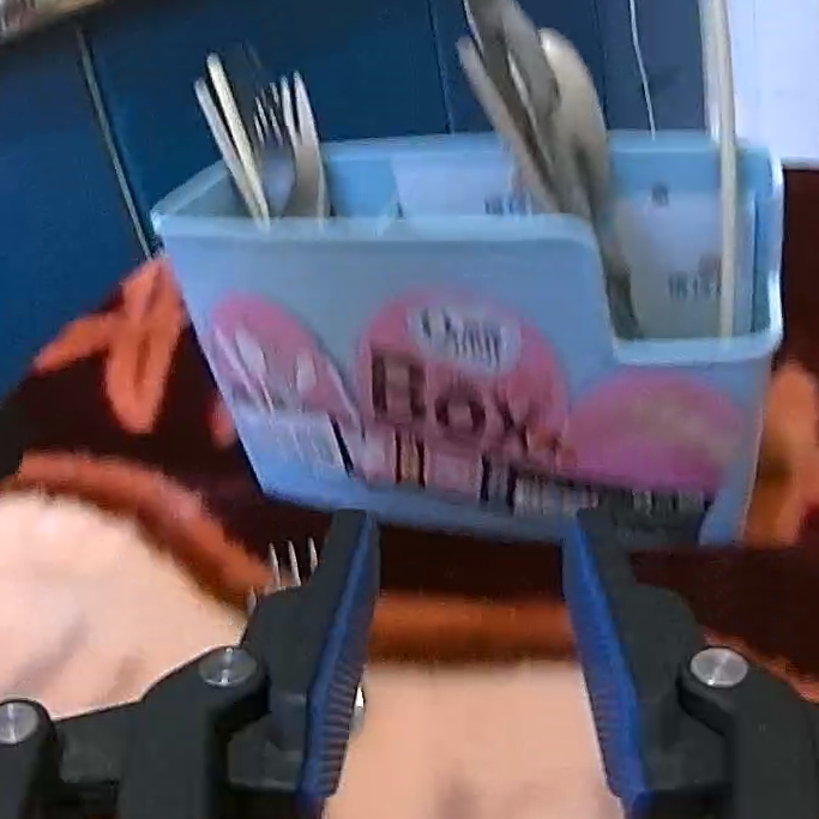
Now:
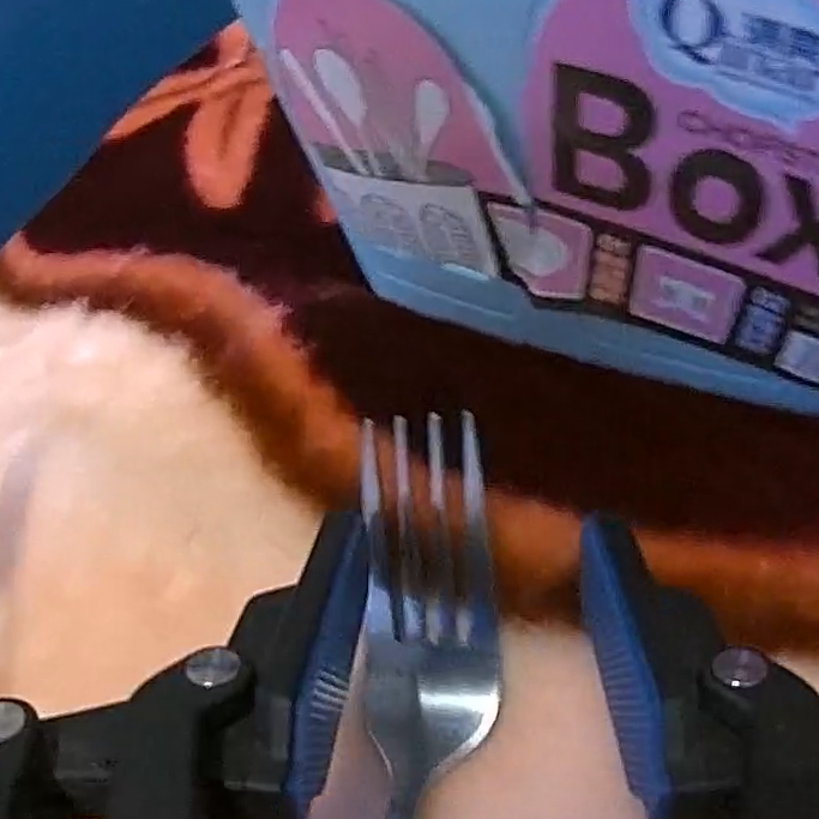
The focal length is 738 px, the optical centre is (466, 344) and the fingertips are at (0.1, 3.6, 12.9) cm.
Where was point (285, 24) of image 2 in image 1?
[220, 318]
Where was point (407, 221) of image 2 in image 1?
[288, 437]
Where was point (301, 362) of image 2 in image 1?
[218, 528]
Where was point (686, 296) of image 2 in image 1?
[453, 473]
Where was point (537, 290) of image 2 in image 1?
[369, 477]
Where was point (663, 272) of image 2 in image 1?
[438, 460]
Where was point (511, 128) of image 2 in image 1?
[349, 382]
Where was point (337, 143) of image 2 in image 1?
[247, 390]
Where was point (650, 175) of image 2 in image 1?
[424, 405]
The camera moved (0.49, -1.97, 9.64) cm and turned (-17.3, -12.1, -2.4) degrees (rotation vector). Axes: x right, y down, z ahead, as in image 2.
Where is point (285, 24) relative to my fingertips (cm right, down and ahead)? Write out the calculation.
Same point in image 1: (220, 318)
Lens distortion: significant, but it mostly cancels in the depth
Without the rotation = (220, 318) rotated by (17.3, 12.1, 2.4) degrees = (382, 84)
Disparity in x = 382 - 285 = 97 px
Pixels from centre = 382 - 466 = -84 px
Depth = (focal length * move right - pixels from centre * move ahead) / disparity = (738 * 0.49 - (-84) * 9.64) / 97 = (361.62 - (-809.76)) / 97 = 1171.38 / 97 = 12.1 cm
Right of the camera: about -3.2 cm
Down from the camera: about -5.8 cm
From the fingertips = (right, down, depth) - fingertips = (-3.2, -5.8, 12.1) - (0.1, 3.6, 12.9) = (-3.3, -9.4, -0.8) cm
Between the fingers? no
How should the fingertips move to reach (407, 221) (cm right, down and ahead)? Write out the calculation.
Same point in image 1: (288, 437)
Lens distortion: too large to triangulate
Depth: about 15.6 cm
Right of the camera = (x - centre x) * depth / focal length = (407 - 466) * 15.6 / 738 = -1.2 cm
Down from the camera = (y - centre y) * depth / focal length = (221 - 344) * 15.6 / 738 = -2.6 cm
From the fingertips = (right, down, depth) - fingertips = (-1.2, -2.6, 15.6) - (0.1, 3.6, 12.9) = (-1.3, -6.2, 2.7) cm
Between the fingers? no
